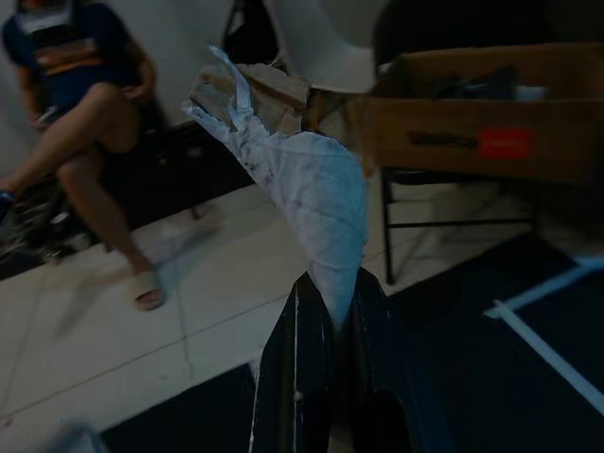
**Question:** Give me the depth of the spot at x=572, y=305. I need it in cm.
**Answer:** I'd say 91.5 centimeters.

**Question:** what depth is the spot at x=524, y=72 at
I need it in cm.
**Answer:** Looks like 90.1 centimeters.

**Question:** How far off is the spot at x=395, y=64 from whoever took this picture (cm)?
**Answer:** I'd say 98.8 centimeters.

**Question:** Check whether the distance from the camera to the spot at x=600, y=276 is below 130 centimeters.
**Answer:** yes

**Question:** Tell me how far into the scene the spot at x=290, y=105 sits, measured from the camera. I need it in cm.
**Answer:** It's about 12.4 centimeters away.

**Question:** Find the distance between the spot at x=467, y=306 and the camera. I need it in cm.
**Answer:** The spot at x=467, y=306 sits about 98.5 centimeters away.

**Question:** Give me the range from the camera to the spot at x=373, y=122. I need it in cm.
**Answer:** I'd say 86.5 centimeters.

